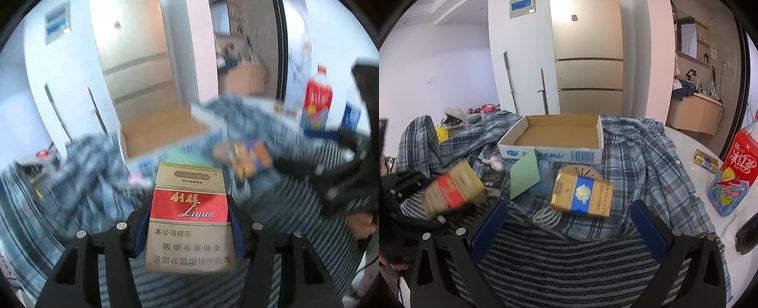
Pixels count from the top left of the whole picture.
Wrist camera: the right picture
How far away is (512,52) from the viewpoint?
1.294m

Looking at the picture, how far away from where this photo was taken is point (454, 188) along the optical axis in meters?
0.129

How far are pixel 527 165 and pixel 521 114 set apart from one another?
5.677ft

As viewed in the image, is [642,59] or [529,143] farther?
[642,59]

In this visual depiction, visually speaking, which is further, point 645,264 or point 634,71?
point 634,71

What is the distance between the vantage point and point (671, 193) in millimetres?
201

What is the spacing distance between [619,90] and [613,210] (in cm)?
105.7

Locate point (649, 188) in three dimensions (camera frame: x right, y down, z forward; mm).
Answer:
(146, 54, 230)

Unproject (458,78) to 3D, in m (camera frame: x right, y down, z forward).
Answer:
(-2.211, -1.614, 2.003)

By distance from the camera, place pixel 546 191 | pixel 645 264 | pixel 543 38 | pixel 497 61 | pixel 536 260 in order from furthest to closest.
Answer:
pixel 497 61 > pixel 543 38 > pixel 546 191 > pixel 536 260 > pixel 645 264

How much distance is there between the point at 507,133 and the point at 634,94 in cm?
151.5

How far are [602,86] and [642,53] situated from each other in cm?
62.8

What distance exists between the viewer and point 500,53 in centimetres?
130.3

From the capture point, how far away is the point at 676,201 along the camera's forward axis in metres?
0.185

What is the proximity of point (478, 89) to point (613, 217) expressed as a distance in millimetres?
3580

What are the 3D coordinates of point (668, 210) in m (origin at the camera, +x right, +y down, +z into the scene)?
(0.161, 0.084, 0.182)

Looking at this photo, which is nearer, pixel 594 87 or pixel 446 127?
pixel 446 127

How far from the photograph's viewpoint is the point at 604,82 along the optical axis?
987 mm

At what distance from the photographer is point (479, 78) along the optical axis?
8.231 ft

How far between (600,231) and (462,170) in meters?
0.204

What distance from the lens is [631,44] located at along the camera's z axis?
3.610ft

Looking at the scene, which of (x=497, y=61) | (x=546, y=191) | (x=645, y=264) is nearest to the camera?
(x=645, y=264)

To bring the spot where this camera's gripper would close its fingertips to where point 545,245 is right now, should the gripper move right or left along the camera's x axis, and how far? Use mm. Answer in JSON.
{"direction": "left", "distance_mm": 29}

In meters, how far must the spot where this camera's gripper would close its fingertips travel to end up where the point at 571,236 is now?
0.077

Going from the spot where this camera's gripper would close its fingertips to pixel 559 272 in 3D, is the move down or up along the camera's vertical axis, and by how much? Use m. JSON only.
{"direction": "down", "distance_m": 0.088}

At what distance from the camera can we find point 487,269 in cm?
11.7

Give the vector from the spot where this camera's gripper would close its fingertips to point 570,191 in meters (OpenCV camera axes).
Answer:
(0.003, 0.009, 0.067)
